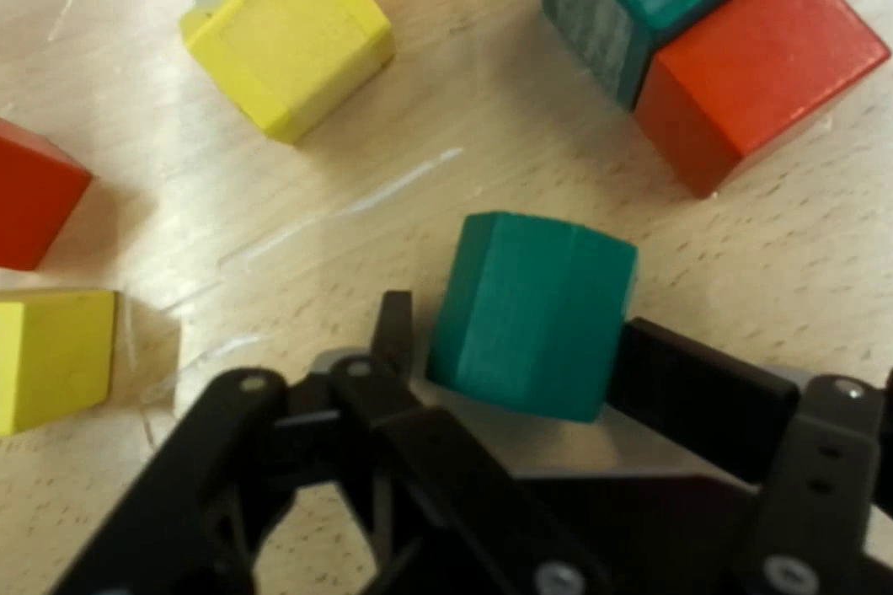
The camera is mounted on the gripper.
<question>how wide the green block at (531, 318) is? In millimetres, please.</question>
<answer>40 mm</answer>
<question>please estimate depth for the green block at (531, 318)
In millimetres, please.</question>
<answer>134 mm</answer>
